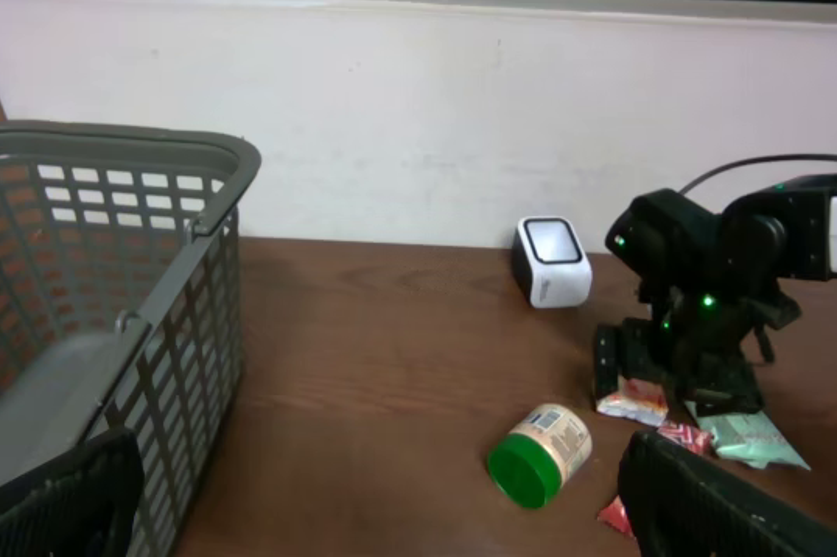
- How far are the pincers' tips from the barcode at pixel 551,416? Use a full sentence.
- The gap between the jaw tips and the barcode at pixel 551,416 is about 437 millimeters.
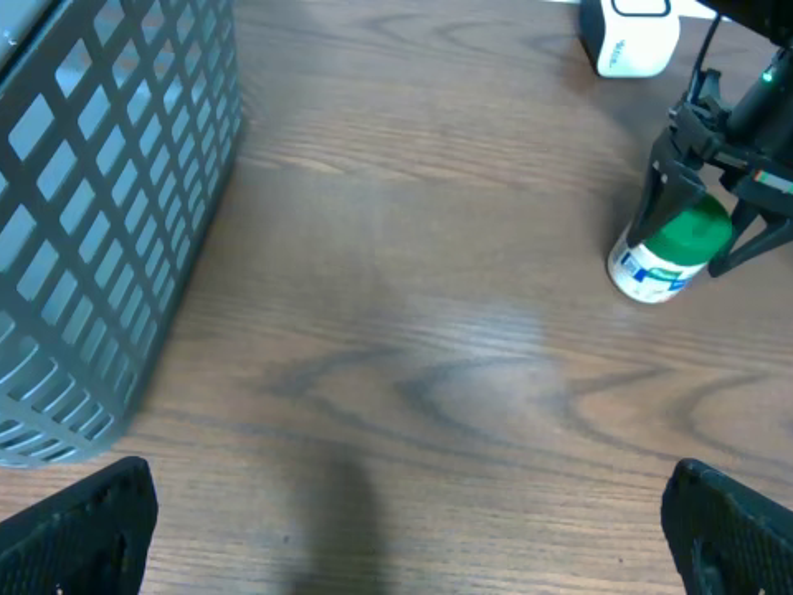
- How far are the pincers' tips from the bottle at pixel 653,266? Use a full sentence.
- The gap between the jaw tips and the bottle at pixel 653,266 is about 384 millimeters.
